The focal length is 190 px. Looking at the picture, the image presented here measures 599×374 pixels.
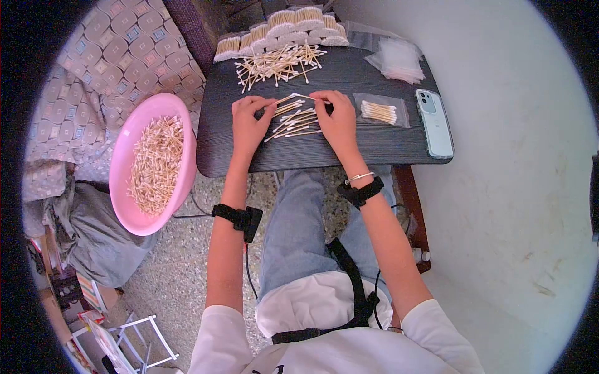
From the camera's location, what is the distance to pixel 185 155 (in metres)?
0.30

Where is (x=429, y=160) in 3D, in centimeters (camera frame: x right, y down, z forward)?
(24.9, -8.2, 35.1)

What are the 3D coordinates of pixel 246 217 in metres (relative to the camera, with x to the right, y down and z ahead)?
(-0.120, 0.034, 0.326)

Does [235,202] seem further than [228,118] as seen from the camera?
No

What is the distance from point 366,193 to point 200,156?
13.35 inches

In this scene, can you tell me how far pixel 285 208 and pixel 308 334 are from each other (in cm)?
33.7

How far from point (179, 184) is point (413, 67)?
581mm

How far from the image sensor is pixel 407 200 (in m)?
0.79

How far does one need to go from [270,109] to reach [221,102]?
0.436 feet

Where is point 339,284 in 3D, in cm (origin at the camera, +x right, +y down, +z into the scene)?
(5.6, 18.8, 38.4)

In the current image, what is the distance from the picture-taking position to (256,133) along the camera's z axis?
31.2cm

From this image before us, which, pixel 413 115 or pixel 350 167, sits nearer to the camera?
pixel 350 167

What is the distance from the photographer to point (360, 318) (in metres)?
0.33

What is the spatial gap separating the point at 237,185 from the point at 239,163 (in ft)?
0.13

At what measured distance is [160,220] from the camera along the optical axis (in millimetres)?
296

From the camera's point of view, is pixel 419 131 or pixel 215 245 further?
pixel 419 131

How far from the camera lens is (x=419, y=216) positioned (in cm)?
73.9

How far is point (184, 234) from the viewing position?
2.684 feet

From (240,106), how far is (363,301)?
18.45 inches

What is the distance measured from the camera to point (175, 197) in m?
0.30

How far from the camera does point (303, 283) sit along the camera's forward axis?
15.40 inches
